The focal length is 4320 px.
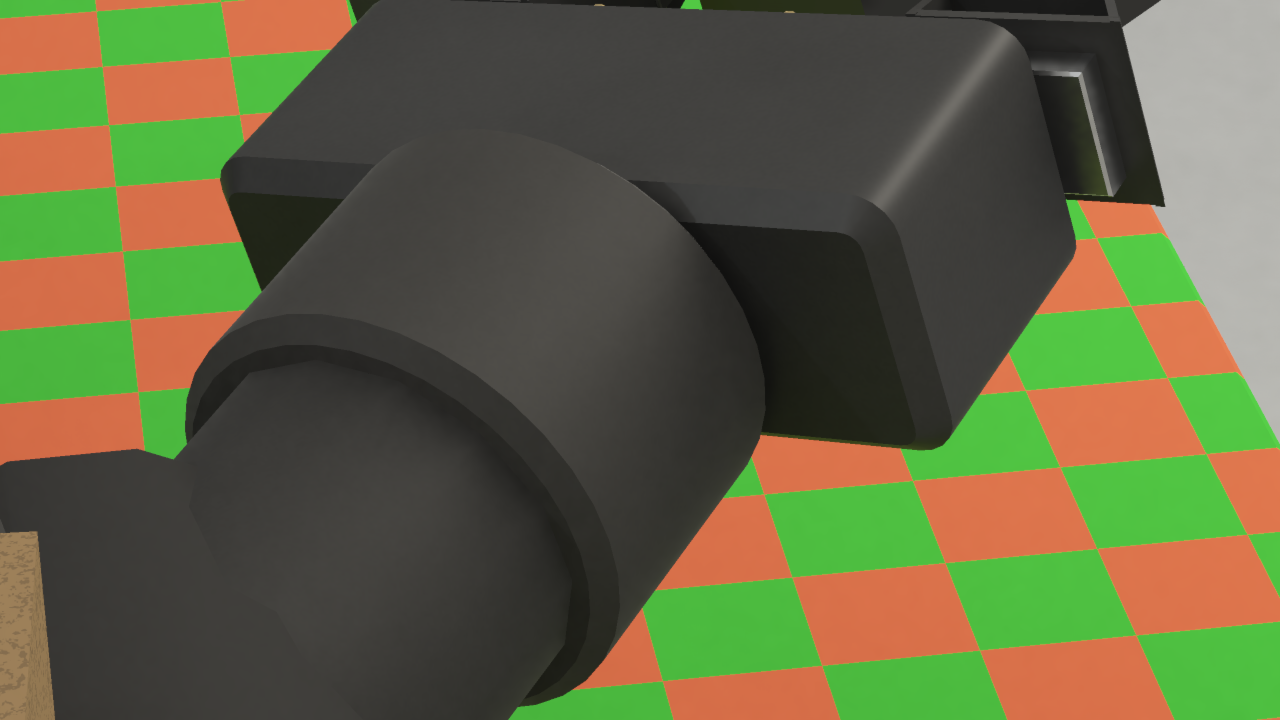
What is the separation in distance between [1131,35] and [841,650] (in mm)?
2228

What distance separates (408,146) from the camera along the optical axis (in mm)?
618

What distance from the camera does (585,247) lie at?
59.4 cm

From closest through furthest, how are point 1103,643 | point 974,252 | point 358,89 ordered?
1. point 974,252
2. point 358,89
3. point 1103,643

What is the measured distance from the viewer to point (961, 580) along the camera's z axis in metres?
0.855

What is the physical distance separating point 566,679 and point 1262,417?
340 millimetres

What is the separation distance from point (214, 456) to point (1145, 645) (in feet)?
1.008

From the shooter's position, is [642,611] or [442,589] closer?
[442,589]

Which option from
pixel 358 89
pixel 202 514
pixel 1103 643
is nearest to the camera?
pixel 202 514

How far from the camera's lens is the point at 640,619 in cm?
84.4

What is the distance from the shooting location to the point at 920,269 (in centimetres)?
60.0

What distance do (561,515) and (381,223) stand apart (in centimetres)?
5.1

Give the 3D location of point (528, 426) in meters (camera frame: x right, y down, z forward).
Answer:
(-0.015, 0.009, 0.575)

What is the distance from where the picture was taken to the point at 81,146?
101.5 cm

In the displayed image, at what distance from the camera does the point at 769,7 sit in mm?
703

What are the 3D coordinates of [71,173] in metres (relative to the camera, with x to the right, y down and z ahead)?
(-0.132, -0.043, 1.004)

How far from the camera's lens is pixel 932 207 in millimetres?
602

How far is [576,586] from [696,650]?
0.821 feet

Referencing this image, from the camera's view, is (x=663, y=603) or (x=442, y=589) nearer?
(x=442, y=589)

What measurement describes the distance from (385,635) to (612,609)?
1.75 inches

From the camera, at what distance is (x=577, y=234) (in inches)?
23.41

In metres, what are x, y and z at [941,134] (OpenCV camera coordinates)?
(0.042, -0.032, 0.605)

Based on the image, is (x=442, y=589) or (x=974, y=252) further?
(x=974, y=252)
